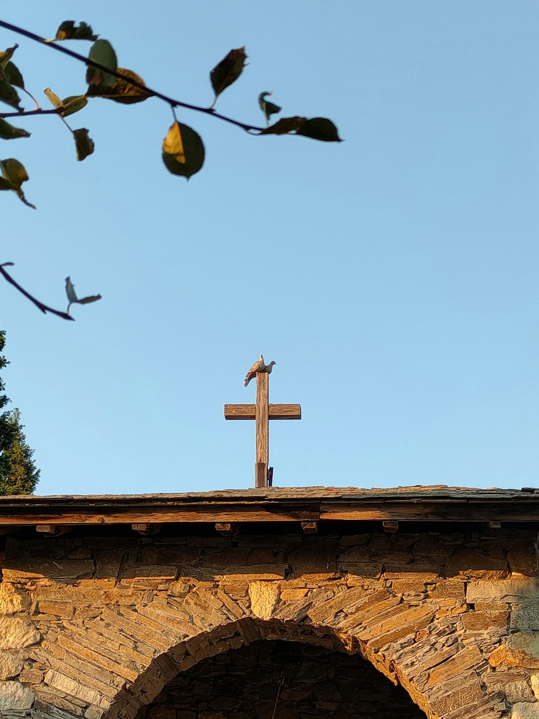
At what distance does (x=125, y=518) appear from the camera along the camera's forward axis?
499 centimetres

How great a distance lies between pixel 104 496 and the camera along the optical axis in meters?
5.02

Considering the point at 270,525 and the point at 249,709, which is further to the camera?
the point at 249,709

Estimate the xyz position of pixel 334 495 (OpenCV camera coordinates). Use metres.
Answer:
(0.38, 0.80, 4.92)

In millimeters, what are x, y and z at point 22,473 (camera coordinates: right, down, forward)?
(-3685, 1708, 12523)

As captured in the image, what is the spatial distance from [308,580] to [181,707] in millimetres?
2252

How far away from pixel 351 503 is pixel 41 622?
203 centimetres

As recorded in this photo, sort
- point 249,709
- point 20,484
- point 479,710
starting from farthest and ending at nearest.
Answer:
1. point 20,484
2. point 249,709
3. point 479,710

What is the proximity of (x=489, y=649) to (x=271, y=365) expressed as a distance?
301 cm

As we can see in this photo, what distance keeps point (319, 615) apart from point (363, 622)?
0.26m

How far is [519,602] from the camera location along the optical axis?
4820mm

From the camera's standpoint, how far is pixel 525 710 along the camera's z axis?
4523 mm

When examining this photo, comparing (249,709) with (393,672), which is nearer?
(393,672)

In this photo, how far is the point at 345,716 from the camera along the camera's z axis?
6449 mm

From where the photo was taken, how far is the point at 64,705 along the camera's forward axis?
478 centimetres

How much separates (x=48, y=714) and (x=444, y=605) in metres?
2.35

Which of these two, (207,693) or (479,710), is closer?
(479,710)

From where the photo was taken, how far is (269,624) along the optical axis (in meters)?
5.02

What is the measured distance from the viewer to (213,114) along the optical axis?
1.25 meters

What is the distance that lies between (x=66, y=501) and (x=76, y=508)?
0.23ft

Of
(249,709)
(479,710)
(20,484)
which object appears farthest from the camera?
(20,484)

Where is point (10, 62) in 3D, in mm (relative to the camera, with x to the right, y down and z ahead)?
(-469, -537, 1518)

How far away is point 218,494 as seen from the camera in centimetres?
498
